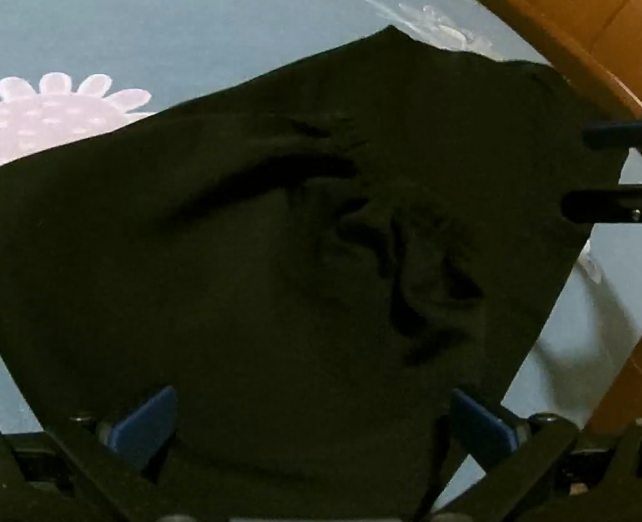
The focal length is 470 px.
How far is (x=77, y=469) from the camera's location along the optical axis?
73mm

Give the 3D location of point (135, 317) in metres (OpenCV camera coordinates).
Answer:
(-0.074, 0.022, 0.174)

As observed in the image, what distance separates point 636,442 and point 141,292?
0.176 m

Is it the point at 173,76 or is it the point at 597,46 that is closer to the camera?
the point at 173,76

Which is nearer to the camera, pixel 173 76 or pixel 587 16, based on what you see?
pixel 173 76

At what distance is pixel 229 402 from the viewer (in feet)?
0.560

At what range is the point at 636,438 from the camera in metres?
0.074

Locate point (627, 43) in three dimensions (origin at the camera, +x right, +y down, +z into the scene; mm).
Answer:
(603, -435, 700)

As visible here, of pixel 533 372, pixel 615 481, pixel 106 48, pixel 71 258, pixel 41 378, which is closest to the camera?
pixel 615 481

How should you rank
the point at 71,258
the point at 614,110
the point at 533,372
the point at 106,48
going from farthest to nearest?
the point at 614,110 → the point at 106,48 → the point at 533,372 → the point at 71,258

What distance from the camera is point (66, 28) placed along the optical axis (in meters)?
0.320

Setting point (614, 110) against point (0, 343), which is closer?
point (0, 343)

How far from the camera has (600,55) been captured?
0.750 meters

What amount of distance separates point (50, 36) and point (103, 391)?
0.316m

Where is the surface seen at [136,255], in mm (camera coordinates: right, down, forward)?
(-78, -3, 188)

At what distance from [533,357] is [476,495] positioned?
223mm

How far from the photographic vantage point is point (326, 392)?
0.189 metres

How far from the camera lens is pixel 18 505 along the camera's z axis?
0.183 ft

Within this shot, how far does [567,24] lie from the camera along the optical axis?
0.790m

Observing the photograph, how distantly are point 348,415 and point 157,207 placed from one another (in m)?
0.124

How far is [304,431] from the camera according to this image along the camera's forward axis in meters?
0.176

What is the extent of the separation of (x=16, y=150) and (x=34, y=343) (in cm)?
13.4

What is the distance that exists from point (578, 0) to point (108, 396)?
3.447ft
